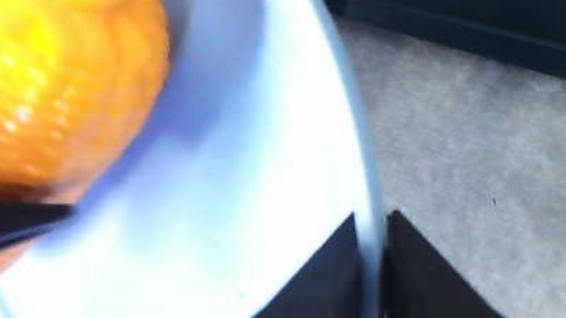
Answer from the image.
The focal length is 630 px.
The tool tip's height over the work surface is 107 mm.
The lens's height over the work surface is 208 mm.
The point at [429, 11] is 0 mm above the work surface.
